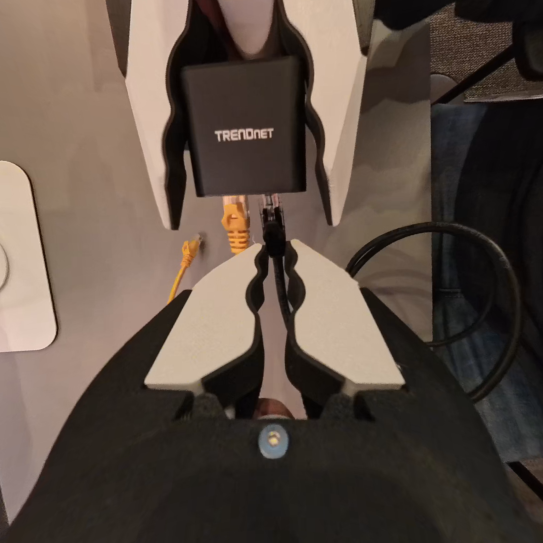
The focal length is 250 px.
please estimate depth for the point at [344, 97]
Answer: 0.095 metres, roughly.
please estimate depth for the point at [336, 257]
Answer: 0.288 metres, roughly.
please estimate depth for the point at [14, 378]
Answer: 0.336 metres, roughly.
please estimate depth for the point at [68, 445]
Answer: 0.054 metres, roughly.
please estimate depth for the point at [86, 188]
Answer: 0.295 metres, roughly.
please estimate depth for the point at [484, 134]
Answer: 0.280 metres, roughly.
